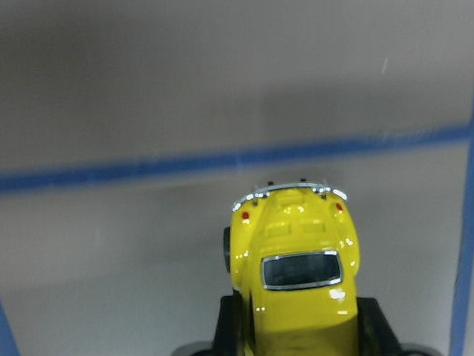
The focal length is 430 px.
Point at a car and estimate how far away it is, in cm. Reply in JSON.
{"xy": [291, 238], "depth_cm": 14.3}
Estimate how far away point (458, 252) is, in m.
0.241
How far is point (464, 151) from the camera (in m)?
0.219
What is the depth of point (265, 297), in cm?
13.7
